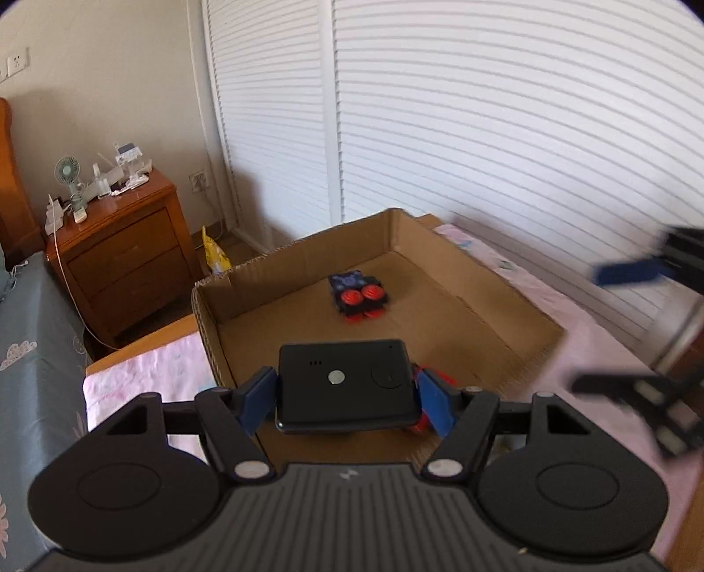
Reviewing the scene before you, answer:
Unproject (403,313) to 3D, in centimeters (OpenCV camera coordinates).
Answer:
(5.7, 1.8, 33.7)

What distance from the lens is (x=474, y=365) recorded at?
0.927 ft

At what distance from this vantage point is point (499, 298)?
283 mm

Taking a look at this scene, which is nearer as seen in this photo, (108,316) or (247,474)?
(247,474)

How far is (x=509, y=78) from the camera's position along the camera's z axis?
0.366 metres

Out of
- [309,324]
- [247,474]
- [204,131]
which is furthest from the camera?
[204,131]

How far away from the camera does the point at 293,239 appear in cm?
120.3

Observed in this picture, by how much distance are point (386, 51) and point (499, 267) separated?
0.445m

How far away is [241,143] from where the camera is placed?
44.53 inches

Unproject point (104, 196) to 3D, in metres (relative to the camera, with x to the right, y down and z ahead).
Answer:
(-0.847, -0.345, 0.870)

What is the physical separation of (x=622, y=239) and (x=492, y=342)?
305 millimetres

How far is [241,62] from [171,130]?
1.494 feet

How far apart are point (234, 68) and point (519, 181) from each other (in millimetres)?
1016

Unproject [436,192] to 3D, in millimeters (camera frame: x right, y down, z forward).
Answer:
(170, -200, 595)

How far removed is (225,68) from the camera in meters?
0.944

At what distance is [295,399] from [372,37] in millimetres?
644

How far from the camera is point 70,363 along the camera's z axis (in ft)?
1.850

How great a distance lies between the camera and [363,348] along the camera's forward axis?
15.9 centimetres

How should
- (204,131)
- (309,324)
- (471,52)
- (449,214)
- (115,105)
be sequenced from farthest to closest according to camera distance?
(204,131), (115,105), (449,214), (471,52), (309,324)

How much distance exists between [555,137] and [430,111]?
229 mm

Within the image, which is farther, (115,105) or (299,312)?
(115,105)

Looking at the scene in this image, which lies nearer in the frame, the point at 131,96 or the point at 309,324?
the point at 309,324

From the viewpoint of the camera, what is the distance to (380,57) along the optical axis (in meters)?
0.503
